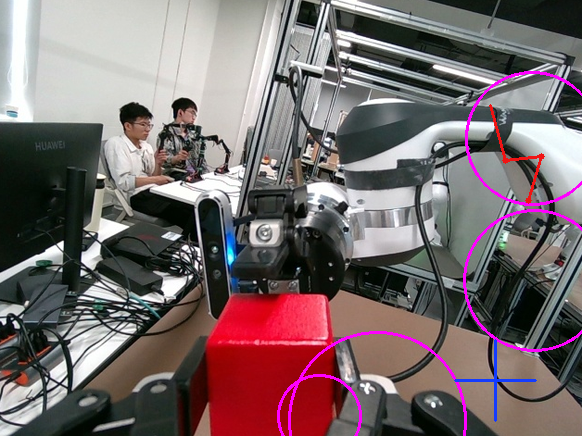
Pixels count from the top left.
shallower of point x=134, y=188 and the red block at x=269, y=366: red block at x=269, y=366
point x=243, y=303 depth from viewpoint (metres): 0.160
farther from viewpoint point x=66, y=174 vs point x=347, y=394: point x=66, y=174
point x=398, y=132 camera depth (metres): 0.357
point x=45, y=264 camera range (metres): 1.016
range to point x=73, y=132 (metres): 0.932
